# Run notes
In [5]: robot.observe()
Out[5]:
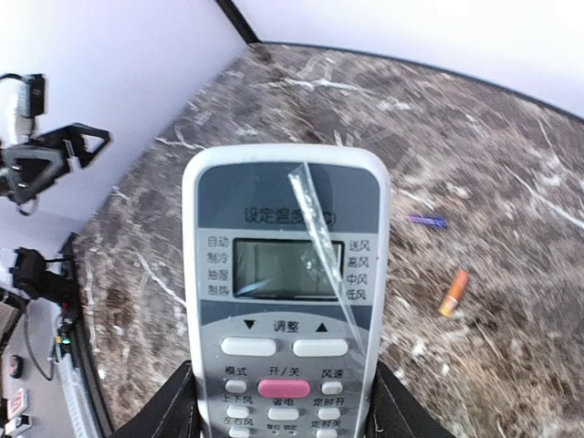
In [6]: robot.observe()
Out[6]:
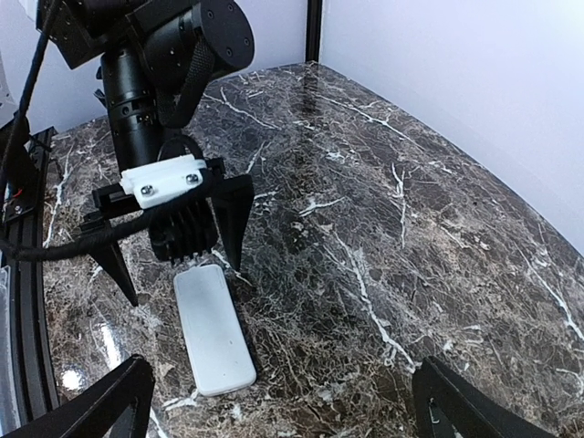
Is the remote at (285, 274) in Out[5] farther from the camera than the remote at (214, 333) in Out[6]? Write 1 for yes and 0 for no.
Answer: 0
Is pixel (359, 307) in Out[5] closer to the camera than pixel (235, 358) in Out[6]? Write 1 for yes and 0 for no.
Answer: 1
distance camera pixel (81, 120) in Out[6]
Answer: 0.611 m
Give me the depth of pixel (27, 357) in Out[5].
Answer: 0.565 m
